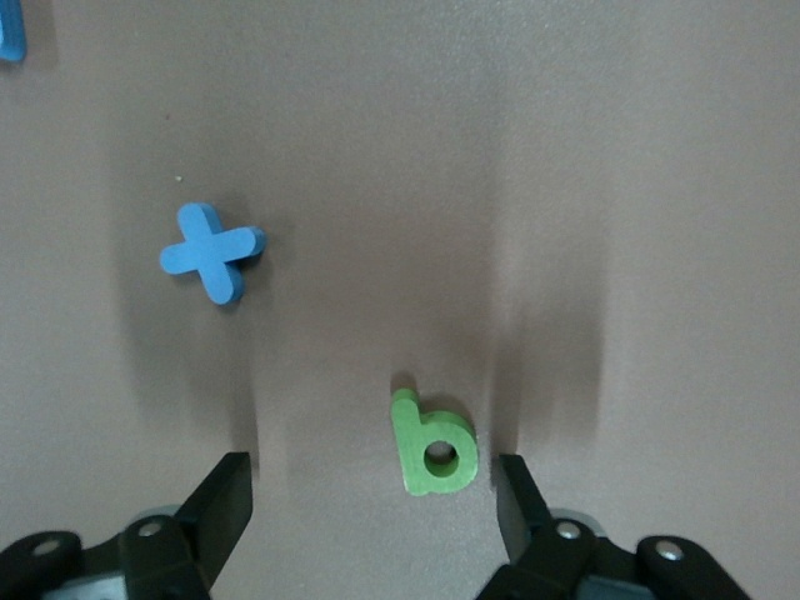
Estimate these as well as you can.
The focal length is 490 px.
**Suppose the picture is mirrored left-to-right. Is the green letter at 418,430 then to the left or right of the small blue chunky x-shaped letter at 209,249?**
Left

**Would the left-right distance between the small blue chunky x-shaped letter at 209,249 and the green letter at 418,430 start shrinking if the small blue chunky x-shaped letter at 209,249 rolled toward the right of the picture?**
Yes

